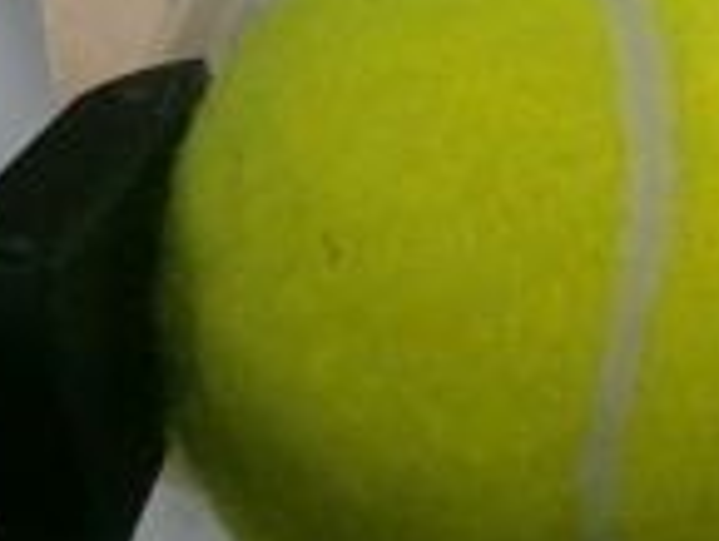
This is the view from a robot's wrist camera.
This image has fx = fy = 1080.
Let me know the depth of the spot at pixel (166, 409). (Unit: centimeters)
It's about 9.1 centimeters away.
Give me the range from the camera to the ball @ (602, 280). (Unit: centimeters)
I'd say 6.5 centimeters.
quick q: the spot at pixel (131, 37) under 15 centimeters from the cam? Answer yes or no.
no
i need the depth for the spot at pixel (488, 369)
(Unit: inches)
Maybe 2.6 inches.
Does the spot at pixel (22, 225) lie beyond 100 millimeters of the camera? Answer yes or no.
no
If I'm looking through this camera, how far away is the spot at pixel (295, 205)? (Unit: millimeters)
75 millimeters or so.
